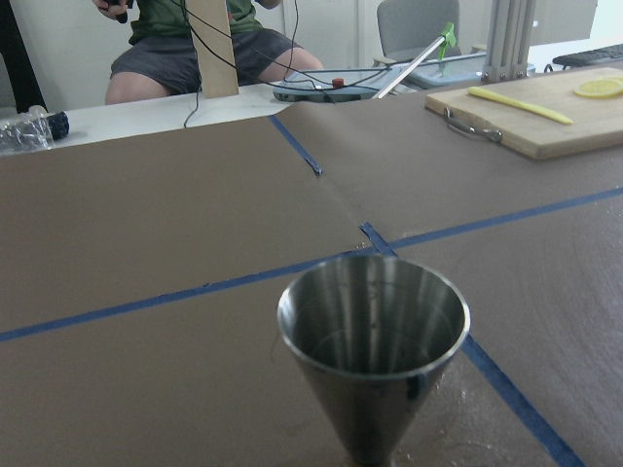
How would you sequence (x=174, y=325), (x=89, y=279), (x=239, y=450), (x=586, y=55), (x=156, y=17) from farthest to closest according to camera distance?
(x=156, y=17) > (x=586, y=55) > (x=89, y=279) > (x=174, y=325) > (x=239, y=450)

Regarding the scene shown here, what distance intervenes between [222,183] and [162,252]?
131mm

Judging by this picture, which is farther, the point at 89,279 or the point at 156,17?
the point at 156,17

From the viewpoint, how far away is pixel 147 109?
116.2 centimetres

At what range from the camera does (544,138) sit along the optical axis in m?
0.471

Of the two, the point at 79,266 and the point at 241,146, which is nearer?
the point at 79,266

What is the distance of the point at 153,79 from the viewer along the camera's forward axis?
1.345 meters

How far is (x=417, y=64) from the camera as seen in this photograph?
45.59 inches

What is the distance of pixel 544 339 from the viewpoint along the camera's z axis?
10.10 inches

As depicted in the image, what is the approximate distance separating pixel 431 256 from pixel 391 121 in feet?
1.062

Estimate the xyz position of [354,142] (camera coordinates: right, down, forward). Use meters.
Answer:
(0.052, -0.113, 0.546)

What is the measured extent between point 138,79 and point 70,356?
4.012 feet

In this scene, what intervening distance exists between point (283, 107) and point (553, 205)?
0.816m

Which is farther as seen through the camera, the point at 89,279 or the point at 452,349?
the point at 89,279

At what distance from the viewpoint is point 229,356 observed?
0.263 meters

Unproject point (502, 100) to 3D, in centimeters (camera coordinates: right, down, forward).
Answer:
(24.4, -17.4, 58.0)

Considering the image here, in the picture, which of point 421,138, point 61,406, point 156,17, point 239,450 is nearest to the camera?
point 239,450

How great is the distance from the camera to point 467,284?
303 mm

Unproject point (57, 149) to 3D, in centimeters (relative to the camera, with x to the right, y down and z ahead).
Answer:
(-34.2, -11.7, 60.8)

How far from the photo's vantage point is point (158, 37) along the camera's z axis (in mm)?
1472

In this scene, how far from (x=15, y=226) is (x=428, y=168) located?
40.6 cm

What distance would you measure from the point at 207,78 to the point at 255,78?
314mm

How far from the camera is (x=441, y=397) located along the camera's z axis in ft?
0.749
